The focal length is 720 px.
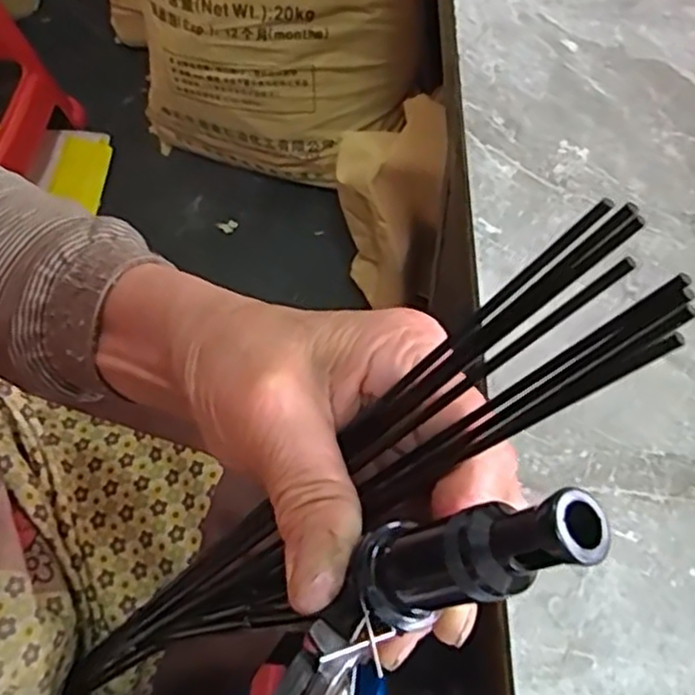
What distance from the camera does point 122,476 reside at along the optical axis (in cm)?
45.5

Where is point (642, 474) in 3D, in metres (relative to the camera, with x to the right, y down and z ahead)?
(0.115, 0.049, 0.286)

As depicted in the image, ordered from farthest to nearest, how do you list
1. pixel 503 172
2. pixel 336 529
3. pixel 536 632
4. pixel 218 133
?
pixel 218 133
pixel 503 172
pixel 536 632
pixel 336 529

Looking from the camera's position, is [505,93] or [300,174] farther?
[300,174]

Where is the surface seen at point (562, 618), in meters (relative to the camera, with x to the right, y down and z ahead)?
(0.077, 0.096, 0.265)

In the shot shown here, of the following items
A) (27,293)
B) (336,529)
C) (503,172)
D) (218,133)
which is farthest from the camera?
(218,133)

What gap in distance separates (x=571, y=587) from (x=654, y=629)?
0.030 m

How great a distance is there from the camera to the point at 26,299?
297 millimetres

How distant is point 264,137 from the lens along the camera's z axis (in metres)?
1.236

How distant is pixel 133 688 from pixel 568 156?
0.413 metres

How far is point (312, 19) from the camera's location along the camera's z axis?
1064mm

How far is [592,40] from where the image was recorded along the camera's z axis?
0.394 meters

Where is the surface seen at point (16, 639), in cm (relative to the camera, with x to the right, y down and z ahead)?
(-16.4, 14.3, 36.9)

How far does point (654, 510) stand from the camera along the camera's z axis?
11.06 inches

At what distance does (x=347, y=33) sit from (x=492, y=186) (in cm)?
85.6

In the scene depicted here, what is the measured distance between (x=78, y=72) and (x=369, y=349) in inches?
71.24

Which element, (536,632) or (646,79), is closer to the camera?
(536,632)

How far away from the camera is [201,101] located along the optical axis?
1215 mm

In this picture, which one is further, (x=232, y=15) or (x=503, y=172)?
(x=232, y=15)

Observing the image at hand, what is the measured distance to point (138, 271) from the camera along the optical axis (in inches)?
11.35

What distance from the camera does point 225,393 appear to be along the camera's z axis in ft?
0.697

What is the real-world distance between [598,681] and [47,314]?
24.9 cm
